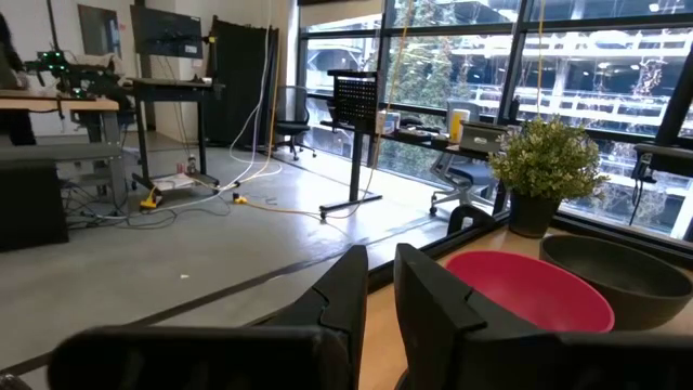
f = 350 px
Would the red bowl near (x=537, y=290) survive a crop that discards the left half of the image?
yes

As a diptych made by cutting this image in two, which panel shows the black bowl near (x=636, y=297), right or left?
right

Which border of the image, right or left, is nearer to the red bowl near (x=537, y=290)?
right

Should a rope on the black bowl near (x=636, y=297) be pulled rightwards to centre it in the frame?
no

